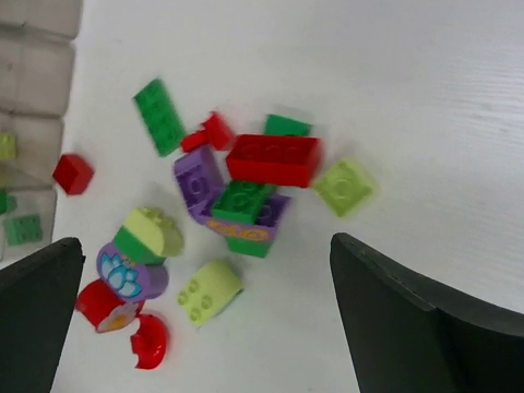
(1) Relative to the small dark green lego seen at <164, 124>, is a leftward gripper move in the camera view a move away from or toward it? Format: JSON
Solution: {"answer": "toward"}
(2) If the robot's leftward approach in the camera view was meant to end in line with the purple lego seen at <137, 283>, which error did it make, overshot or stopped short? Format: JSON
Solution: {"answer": "stopped short"}
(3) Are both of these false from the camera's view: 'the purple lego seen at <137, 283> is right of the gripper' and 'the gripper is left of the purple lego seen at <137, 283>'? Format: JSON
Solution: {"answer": "yes"}
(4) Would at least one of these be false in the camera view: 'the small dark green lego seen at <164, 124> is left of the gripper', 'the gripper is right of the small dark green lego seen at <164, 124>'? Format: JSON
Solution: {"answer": "no"}
